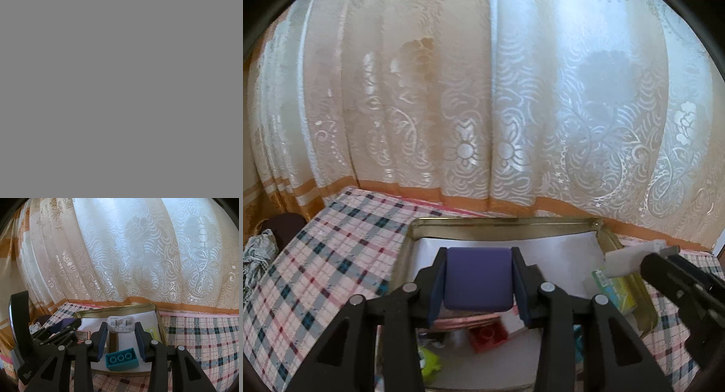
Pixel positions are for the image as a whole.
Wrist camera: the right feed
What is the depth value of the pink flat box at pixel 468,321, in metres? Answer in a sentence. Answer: Looking through the camera, the pink flat box at pixel 468,321 is about 0.125 m away.
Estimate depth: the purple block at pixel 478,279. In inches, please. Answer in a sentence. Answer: From the viewpoint of this photo, the purple block at pixel 478,279 is 3.8 in away.
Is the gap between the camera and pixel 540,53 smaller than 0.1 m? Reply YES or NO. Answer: NO.
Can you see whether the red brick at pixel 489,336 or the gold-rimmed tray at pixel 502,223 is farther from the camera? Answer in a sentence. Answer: Between the gold-rimmed tray at pixel 502,223 and the red brick at pixel 489,336, the one that lies farther from the camera is the gold-rimmed tray.
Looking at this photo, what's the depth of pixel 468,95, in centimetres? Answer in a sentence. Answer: The distance from the camera to pixel 468,95 is 20.7 cm.
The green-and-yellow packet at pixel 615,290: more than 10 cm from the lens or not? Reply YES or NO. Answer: YES.
